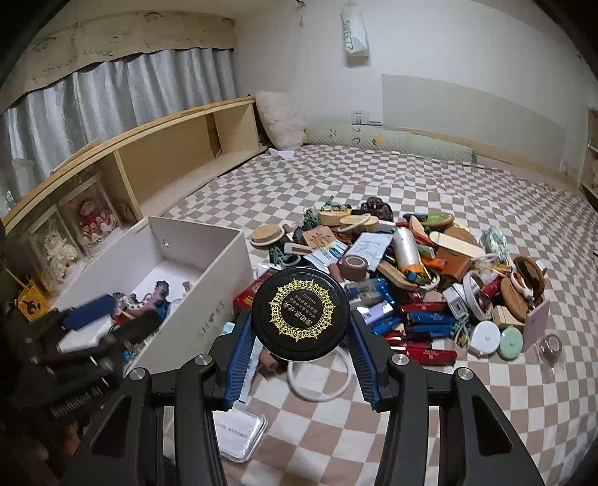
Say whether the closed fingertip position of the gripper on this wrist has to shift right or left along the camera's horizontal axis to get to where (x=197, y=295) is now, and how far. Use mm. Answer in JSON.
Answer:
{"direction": "left", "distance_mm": 126}

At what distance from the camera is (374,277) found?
0.380 metres

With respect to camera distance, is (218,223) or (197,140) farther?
(197,140)

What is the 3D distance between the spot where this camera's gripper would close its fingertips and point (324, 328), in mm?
28

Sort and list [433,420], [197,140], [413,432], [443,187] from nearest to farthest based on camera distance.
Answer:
[413,432] < [433,420] < [443,187] < [197,140]

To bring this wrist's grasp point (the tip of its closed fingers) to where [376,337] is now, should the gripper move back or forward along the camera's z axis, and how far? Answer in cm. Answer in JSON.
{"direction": "back", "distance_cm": 3.9}

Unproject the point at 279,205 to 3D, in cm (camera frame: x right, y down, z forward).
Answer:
(-6.2, -15.1, 65.4)

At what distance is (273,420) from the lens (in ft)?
0.744

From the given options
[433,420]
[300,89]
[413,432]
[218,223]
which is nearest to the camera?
[413,432]

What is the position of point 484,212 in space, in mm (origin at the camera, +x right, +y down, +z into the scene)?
(551, -135, 523)

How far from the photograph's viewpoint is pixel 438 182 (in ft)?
2.269

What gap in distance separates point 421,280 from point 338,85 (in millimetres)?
1155

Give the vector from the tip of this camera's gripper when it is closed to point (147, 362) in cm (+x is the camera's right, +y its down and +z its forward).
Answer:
(-16.2, 7.3, 5.6)

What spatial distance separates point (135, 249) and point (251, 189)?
44.5 centimetres

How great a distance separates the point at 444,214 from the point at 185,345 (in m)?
0.577

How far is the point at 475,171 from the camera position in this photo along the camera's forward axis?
760 mm

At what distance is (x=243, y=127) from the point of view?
0.993 metres

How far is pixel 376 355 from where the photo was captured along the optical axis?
79 millimetres

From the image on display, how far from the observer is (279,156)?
0.982 m

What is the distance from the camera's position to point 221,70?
37.96 inches

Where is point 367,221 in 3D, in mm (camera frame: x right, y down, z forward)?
(142, -77, 474)

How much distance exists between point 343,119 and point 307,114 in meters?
0.213

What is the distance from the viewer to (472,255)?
370mm

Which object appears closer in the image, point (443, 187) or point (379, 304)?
point (379, 304)

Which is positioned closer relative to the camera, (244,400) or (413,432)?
(413,432)

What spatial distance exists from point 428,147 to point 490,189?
0.391 meters

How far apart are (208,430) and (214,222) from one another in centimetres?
61.2
